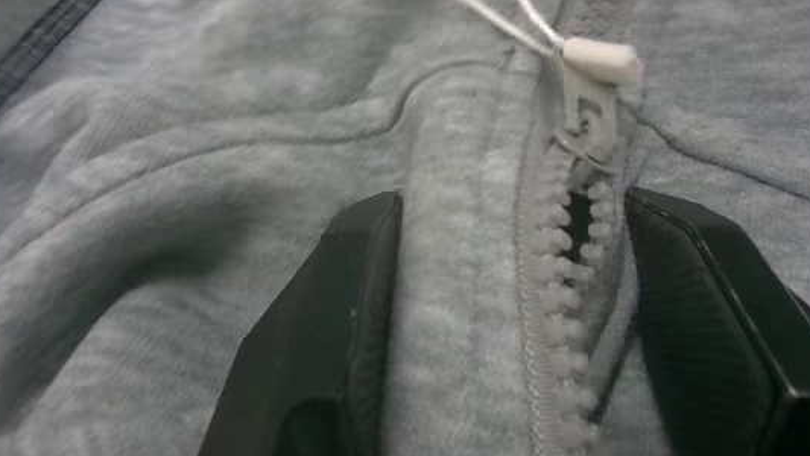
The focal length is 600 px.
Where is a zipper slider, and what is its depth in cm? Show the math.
Pixel: (596, 67)
Endpoints: (599, 41), (599, 166)
Size in pixels = 166 - 41 = 125 px
Actual size ≈ 2.0 cm
Depth = focal length × actual size / size in pixels = 600 × 2.0 / 125 = 9.6 cm
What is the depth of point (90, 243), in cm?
8.8
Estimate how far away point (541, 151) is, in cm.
9.6
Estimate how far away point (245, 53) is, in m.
0.11
